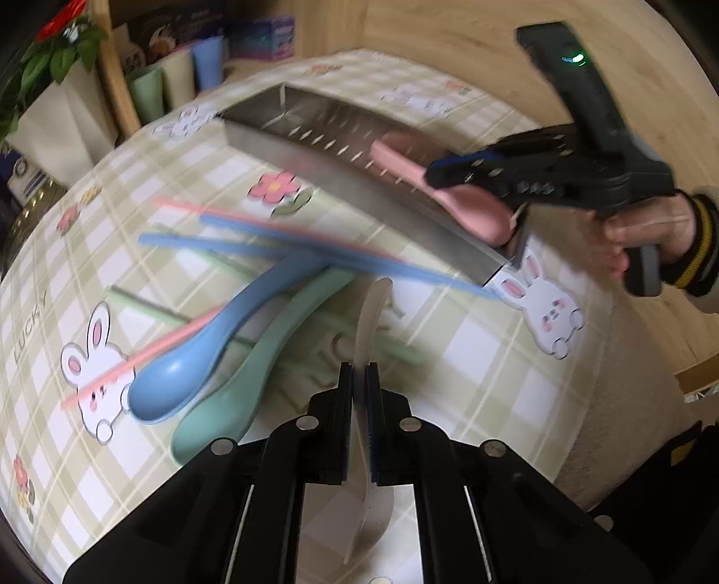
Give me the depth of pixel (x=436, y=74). 16.1 inches.
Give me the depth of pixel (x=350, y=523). 4.4 inches.
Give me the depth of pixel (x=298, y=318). 5.8 inches.
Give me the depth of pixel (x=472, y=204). 7.7 inches.
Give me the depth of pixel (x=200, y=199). 7.7 inches.
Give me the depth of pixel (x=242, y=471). 2.5 inches.
